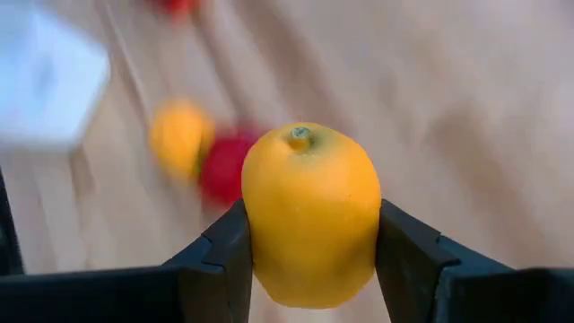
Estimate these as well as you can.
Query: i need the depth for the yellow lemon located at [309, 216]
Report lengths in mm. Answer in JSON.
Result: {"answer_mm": 79}
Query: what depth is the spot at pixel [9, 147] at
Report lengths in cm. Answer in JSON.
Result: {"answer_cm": 36.8}
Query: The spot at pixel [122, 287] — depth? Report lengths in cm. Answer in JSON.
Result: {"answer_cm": 3.4}
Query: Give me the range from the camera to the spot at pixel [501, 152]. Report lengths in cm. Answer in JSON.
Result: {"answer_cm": 20.5}
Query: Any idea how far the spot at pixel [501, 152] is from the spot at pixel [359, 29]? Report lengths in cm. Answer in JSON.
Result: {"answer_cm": 14.8}
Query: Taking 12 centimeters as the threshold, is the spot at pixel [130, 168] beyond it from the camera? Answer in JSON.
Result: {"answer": true}
